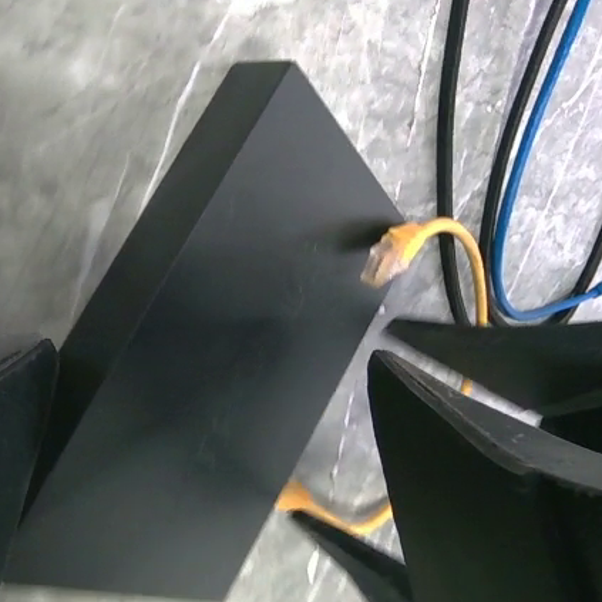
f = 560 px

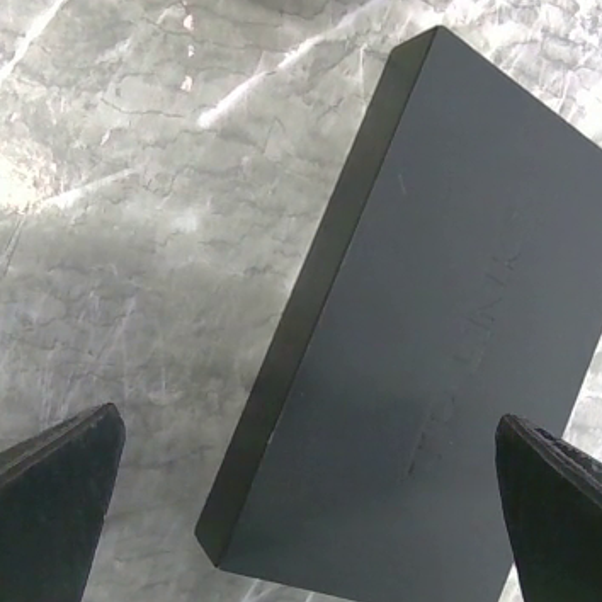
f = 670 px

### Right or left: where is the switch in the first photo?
left

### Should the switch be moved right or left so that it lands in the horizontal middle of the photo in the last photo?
left

